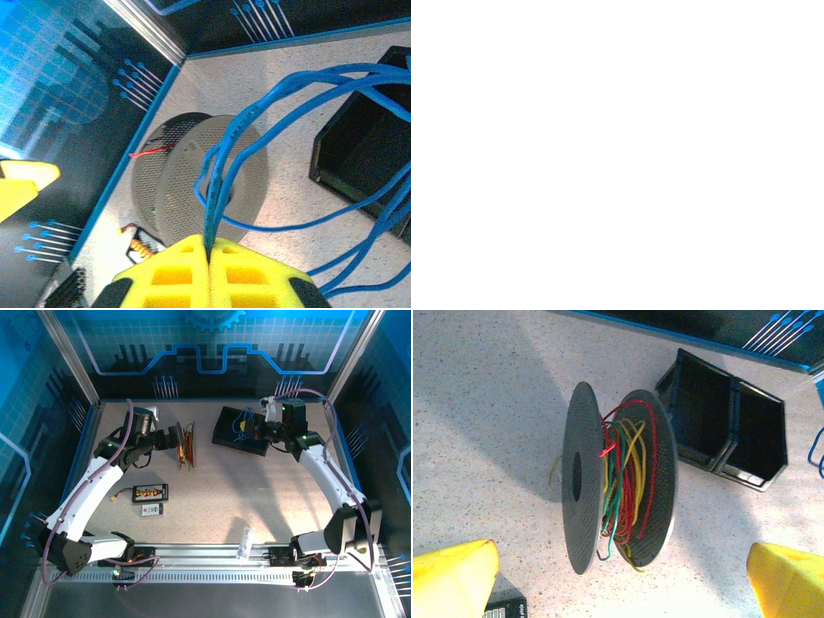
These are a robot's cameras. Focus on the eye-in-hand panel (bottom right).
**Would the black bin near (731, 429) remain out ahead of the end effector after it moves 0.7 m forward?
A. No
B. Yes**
A. No

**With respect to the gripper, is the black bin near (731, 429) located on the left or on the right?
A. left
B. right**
B. right

